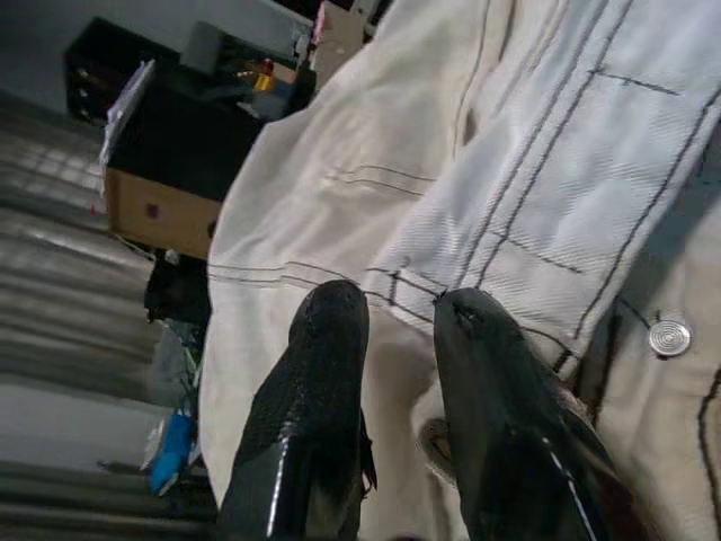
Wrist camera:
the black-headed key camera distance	Black-headed key not visible.
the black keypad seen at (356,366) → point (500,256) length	No black keypad visible.
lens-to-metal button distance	9.5 centimetres.
